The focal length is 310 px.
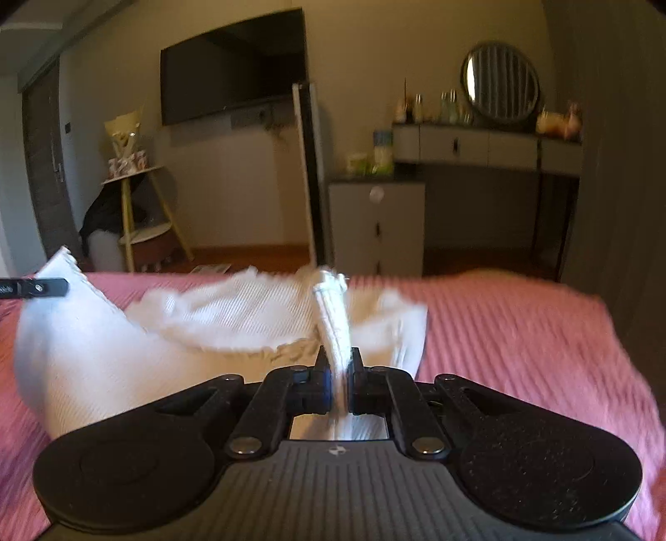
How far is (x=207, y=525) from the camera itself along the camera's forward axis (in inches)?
1.41

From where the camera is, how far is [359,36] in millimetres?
1202

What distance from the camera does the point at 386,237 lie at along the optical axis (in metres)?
1.307

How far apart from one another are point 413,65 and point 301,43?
1.930 feet

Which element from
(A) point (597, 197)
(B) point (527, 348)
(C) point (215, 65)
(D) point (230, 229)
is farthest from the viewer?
(D) point (230, 229)

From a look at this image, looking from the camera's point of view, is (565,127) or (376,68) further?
(376,68)

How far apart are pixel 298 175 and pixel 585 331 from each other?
1643 millimetres

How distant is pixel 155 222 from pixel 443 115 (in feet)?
6.283

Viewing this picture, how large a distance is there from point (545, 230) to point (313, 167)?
1298mm

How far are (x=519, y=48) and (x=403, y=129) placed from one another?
90.0 centimetres

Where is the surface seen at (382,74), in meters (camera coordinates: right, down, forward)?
(0.223, -1.033, 1.286)

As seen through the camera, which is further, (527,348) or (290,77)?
(290,77)

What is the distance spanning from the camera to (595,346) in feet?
0.894

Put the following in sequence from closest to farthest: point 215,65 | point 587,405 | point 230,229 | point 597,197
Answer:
point 587,405 → point 597,197 → point 215,65 → point 230,229

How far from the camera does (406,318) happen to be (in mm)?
315

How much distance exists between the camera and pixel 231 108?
149.7 cm

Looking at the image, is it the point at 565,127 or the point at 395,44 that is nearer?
the point at 565,127

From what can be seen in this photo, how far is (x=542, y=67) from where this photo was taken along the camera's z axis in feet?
3.468

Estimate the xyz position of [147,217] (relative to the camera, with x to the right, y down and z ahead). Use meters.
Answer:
(-1.355, -0.455, 1.871)

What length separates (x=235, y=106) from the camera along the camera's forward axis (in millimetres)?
1464

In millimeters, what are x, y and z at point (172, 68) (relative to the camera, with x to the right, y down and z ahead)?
(-1004, -1302, 1351)

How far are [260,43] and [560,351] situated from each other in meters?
1.811

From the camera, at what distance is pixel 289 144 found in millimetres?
1616
